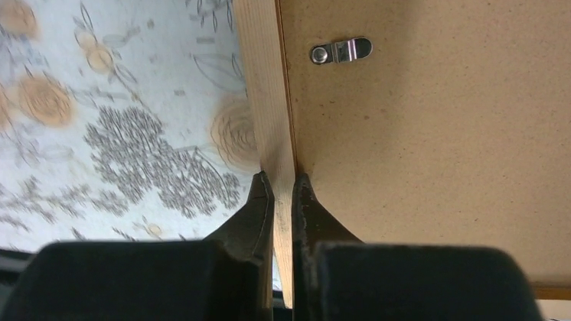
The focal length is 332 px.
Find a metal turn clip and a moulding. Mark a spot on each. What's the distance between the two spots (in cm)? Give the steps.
Metal turn clip: at (339, 51), depth ≈ 13.0 cm
Moulding: at (261, 68), depth ≈ 12.4 cm
Gap across the image ≈ 3.2 cm
Depth gap = 13.0 − 12.4 = 0.6 cm
Straight-line distance = √(gap across the image² + depth gap²) = √(3.2² + 0.6²) = 3.3 cm
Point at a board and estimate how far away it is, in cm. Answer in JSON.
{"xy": [456, 145], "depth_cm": 14.3}
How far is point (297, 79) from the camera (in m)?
0.138
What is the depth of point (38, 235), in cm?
21.4
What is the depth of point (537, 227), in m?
0.158
